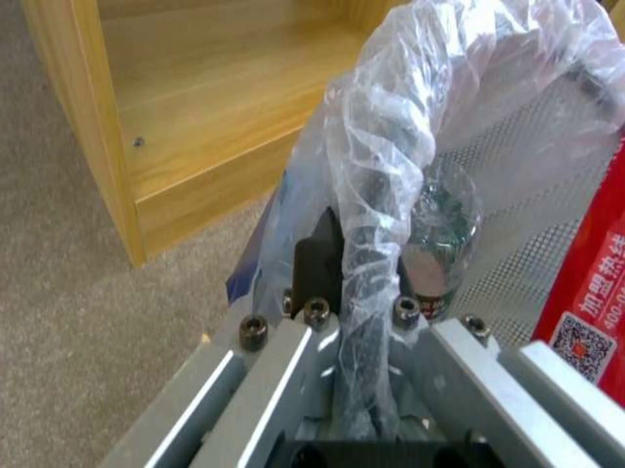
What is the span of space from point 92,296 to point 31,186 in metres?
0.17

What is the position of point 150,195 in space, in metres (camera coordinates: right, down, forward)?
(-0.185, -0.035, 0.363)

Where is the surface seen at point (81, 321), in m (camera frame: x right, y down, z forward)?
(-0.272, 0.075, 0.372)

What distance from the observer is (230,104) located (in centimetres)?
46.6

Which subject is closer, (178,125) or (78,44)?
(78,44)

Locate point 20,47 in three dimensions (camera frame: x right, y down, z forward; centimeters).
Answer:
(-51.2, -25.0, 55.6)

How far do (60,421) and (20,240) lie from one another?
0.19 metres

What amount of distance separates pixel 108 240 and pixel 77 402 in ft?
0.53

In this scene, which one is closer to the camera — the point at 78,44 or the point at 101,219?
the point at 78,44

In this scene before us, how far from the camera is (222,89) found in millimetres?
478

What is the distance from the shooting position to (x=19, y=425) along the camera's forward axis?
314mm

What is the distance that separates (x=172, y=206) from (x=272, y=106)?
0.19 meters

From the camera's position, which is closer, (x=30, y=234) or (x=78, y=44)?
(x=78, y=44)

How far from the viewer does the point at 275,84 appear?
517 millimetres

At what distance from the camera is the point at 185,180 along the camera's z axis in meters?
0.38

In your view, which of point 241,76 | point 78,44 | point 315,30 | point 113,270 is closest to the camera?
point 78,44

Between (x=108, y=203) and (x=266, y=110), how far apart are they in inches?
9.43

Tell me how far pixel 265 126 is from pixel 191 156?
0.11 m

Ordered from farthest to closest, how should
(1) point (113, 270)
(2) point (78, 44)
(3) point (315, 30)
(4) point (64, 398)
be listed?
1. (3) point (315, 30)
2. (1) point (113, 270)
3. (4) point (64, 398)
4. (2) point (78, 44)

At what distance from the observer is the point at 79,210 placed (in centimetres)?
43.6

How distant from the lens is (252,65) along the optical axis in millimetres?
527

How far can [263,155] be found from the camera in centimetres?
45.9

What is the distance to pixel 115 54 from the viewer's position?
1.508ft
